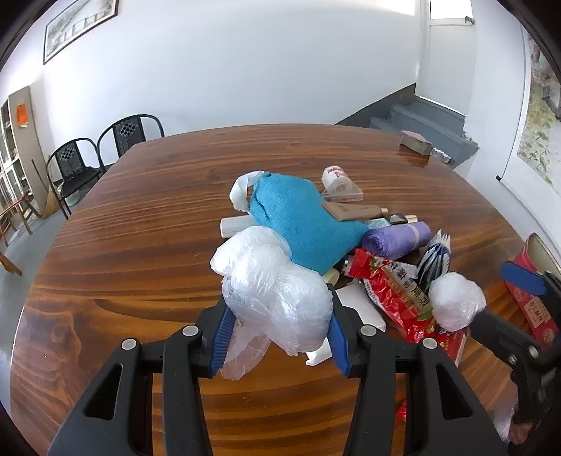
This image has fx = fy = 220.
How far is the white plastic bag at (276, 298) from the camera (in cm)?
10.2
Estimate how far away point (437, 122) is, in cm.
127.7
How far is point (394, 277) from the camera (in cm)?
15.5
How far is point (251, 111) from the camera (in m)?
1.57
